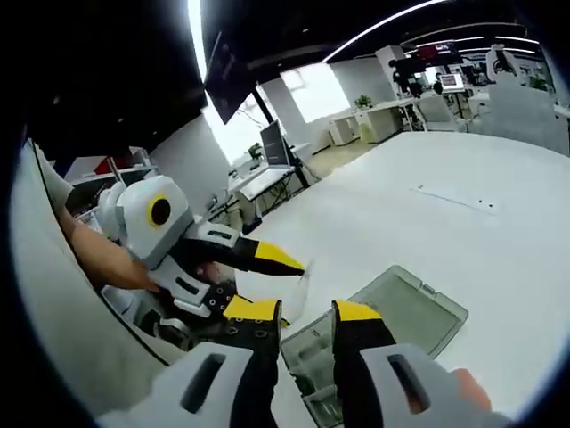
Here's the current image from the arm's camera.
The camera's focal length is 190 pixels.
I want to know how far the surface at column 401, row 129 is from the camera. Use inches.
Estimated at 144.5 in.

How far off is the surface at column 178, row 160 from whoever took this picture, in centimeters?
Its depth is about 353.7 cm.

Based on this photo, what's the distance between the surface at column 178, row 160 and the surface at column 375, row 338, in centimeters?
Roughly 468.3 cm in a straight line.

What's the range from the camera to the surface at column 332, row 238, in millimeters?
About 488 mm.

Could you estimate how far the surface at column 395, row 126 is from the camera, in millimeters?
I'd estimate 3587 mm.

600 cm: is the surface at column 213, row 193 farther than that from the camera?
No.

